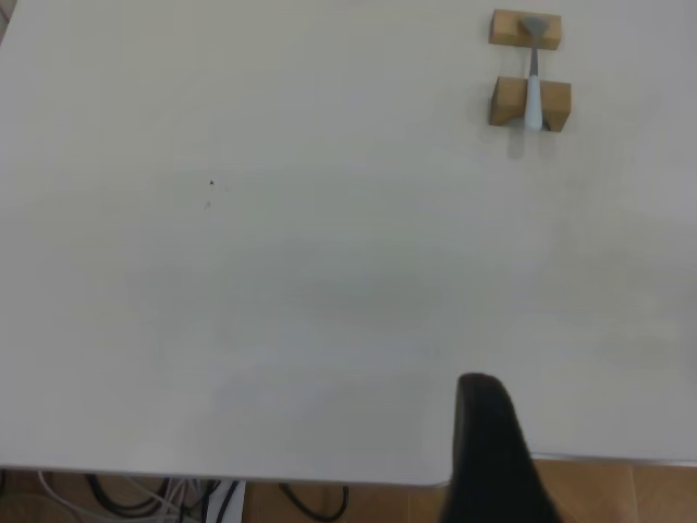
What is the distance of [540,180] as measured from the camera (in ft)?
1.837

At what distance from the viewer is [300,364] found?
49.3cm

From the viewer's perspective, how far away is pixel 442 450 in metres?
0.467

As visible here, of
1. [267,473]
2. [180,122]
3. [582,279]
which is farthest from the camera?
[180,122]

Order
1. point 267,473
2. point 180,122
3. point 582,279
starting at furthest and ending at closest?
point 180,122 → point 582,279 → point 267,473

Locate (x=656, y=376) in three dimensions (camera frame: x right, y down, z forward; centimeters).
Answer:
(21.8, 7.8, 48.8)

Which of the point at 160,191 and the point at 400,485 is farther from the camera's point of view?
the point at 160,191

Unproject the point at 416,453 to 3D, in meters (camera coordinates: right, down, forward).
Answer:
(0.042, 0.128, 0.466)

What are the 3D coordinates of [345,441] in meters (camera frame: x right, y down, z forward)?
(-0.007, 0.121, 0.469)

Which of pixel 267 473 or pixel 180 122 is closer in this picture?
pixel 267 473

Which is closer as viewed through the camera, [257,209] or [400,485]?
[400,485]

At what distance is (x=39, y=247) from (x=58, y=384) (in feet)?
0.380

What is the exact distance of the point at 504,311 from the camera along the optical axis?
1.674ft

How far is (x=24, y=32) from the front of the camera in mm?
629

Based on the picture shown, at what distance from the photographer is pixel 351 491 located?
1384 mm

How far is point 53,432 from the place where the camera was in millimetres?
472

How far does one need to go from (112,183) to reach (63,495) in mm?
1063

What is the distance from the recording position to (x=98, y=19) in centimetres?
63.6

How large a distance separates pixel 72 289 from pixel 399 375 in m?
0.259

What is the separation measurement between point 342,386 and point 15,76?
1.351 ft

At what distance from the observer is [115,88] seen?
0.601 meters

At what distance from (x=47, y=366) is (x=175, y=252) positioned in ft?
0.409

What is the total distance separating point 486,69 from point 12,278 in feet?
1.436
